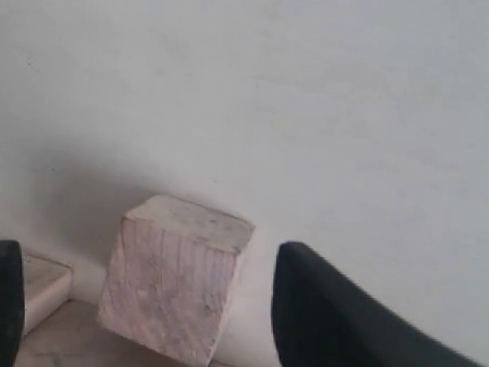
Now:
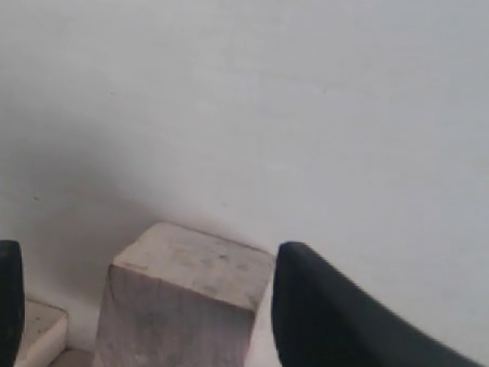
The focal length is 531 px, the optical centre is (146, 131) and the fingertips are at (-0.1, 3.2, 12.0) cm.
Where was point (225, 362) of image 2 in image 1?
[211, 296]
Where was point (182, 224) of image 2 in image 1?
[178, 197]
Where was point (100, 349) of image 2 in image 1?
[109, 286]
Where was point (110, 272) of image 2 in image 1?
[122, 223]
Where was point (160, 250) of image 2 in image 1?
[162, 212]
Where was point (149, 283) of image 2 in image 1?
[154, 232]
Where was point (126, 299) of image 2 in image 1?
[135, 245]
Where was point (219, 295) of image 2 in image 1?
[210, 243]
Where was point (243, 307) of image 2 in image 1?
[229, 252]
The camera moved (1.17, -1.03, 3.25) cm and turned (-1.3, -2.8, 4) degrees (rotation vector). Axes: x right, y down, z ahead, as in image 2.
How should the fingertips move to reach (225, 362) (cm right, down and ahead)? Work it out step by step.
Match in image 1: (211, 296)
Lens distortion: small
Without the rotation = (211, 296) rotated by (1.3, 2.8, -4) degrees = (248, 278)
Disparity in y = 278 - 362 = -84 px
Pixels from centre = 278 - 131 = 147 px
Depth = (focal length × move down - pixels from centre × move ahead) / disparity = (531 × (-1.03) - 147 × 3.25) / (-84) = (-546.93 - 477.75) / (-84) = -1024.68 / (-84) = 12.2 cm
Right of the camera = (x - centre x) × depth / focal length = (225 - 146) × 12.2 / 531 = 1.8 cm
Down from the camera = (y - centre y) × depth / focal length = (362 - 131) × 12.2 / 531 = 5.3 cm
Offset = (right, down, depth) - fingertips = (1.8, 5.3, 12.2) - (-0.1, 3.2, 12.0) = (1.9, 2.1, 0.2) cm
Between the fingers? no
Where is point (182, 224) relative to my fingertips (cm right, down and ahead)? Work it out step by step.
Match in image 1: (178, 197)
Lens distortion: small
Without the rotation = (178, 197) rotated by (1.3, 2.8, -4) degrees = (208, 182)
Disparity in y = 182 - 224 = -42 px
Pixels from centre = 182 - 131 = 51 px
Depth = (focal length × move down - pixels from centre × move ahead) / disparity = (531 × (-1.03) - 51 × 3.25) / (-42) = (-546.93 - 165.75) / (-42) = -712.68 / (-42) = 17.0 cm
Right of the camera = (x - centre x) × depth / focal length = (182 - 146) × 17.0 / 531 = 1.2 cm
Down from the camera = (y - centre y) × depth / focal length = (224 - 131) × 17.0 / 531 = 3.0 cm
Offset = (right, down, depth) - fingertips = (1.2, 3.0, 17.0) - (-0.1, 3.2, 12.0) = (1.3, -0.2, 5.0) cm
Between the fingers? no
